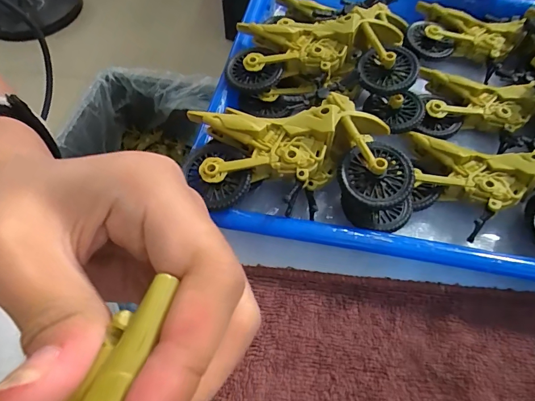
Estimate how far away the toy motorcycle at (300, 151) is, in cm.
20.5
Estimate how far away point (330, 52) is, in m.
0.232
